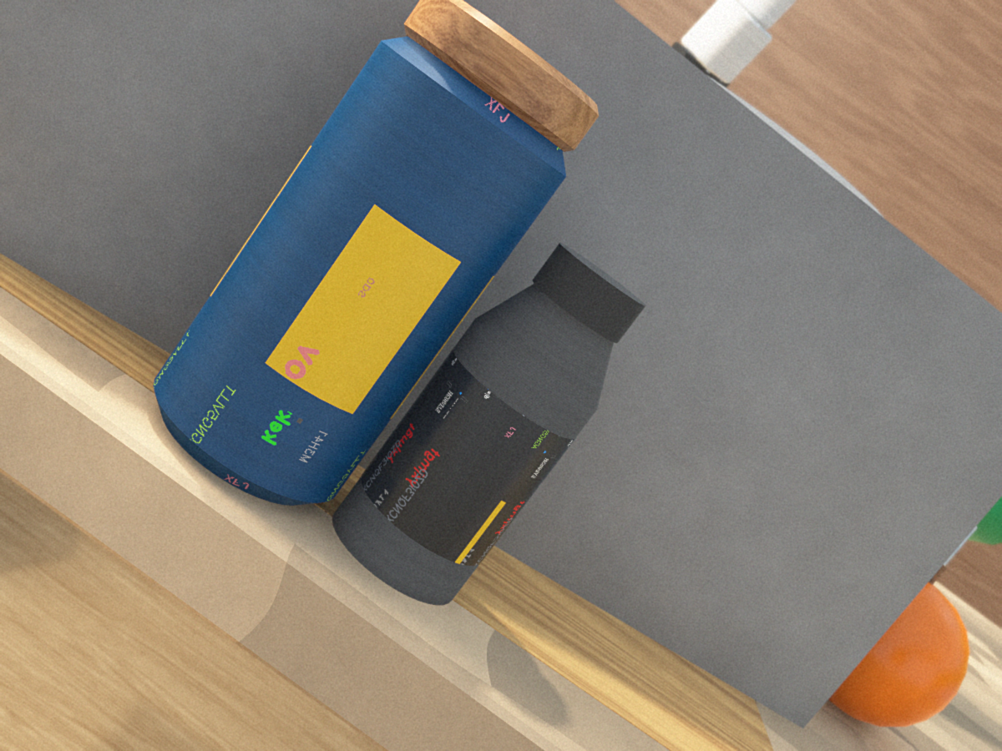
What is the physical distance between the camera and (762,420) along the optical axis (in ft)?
1.340

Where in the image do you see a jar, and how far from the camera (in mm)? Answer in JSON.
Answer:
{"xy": [371, 254], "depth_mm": 292}

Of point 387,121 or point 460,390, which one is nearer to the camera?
point 387,121

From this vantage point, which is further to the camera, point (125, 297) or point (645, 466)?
point (645, 466)

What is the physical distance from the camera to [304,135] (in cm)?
35.3

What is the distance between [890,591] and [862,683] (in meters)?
0.068

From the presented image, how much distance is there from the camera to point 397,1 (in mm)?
345

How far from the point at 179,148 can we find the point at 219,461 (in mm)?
104

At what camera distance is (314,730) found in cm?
195.5

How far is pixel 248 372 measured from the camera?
30.0cm

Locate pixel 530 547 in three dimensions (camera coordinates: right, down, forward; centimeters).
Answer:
(1.1, 6.1, 41.1)

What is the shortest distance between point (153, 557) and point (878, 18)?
9.440 feet

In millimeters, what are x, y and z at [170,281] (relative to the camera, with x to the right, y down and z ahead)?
(-103, -29, 361)

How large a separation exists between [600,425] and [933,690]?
20.6 cm

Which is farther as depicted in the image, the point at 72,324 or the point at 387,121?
the point at 72,324

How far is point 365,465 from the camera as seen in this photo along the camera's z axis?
0.391m

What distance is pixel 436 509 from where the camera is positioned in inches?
12.44

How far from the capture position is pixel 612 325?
0.314 meters
